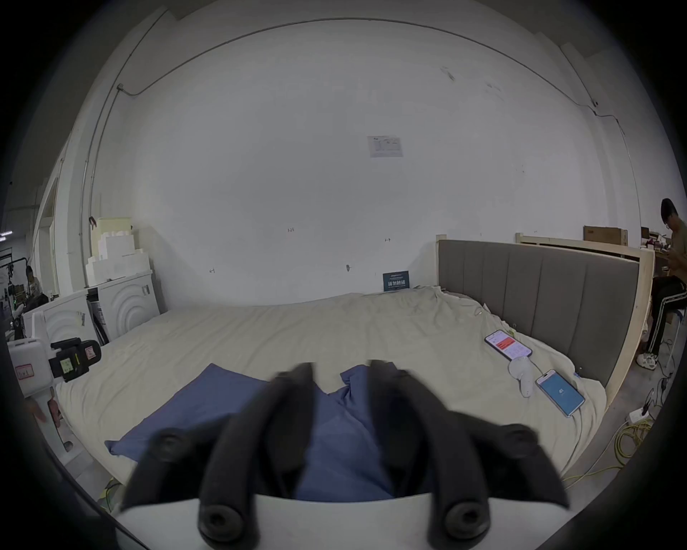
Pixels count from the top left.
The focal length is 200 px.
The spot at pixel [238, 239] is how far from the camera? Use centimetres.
Around 125.2 centimetres
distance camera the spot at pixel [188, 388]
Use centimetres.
Around 42.6 centimetres
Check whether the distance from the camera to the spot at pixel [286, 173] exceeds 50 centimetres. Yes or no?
Yes
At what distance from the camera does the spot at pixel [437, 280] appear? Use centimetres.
Around 129.1 centimetres
